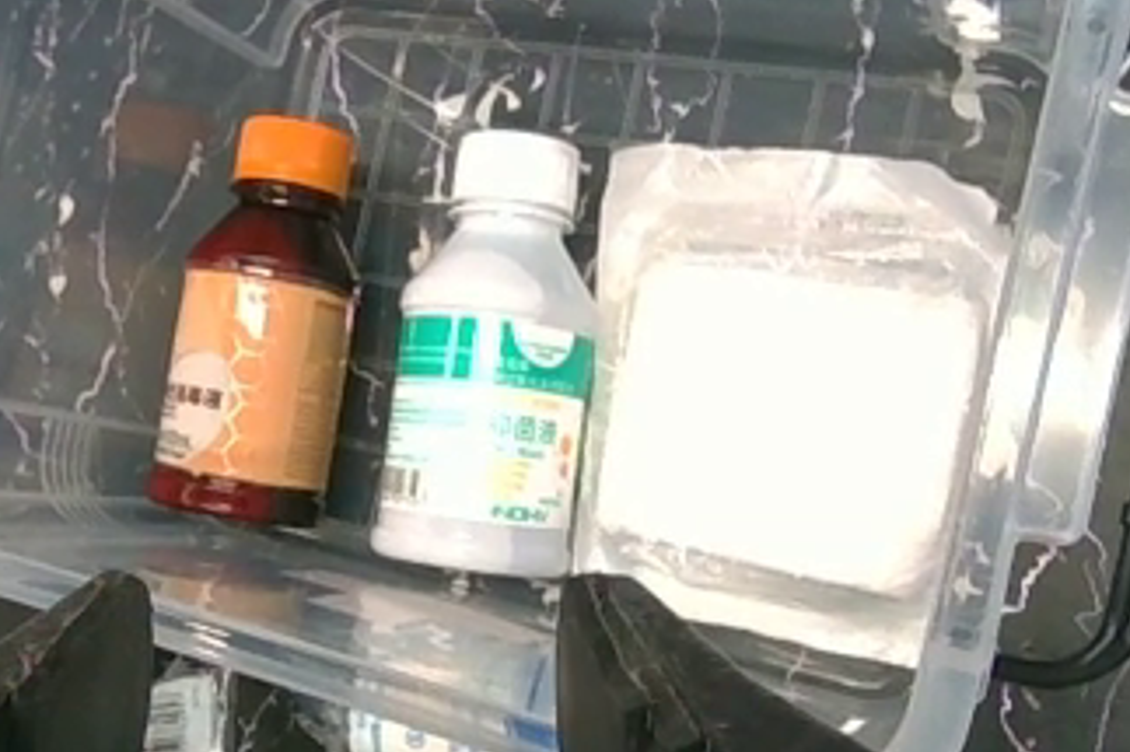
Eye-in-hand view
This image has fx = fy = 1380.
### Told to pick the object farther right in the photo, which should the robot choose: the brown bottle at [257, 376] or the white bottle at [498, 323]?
the white bottle

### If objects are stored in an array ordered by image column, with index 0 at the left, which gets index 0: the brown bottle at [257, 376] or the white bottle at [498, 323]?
the brown bottle

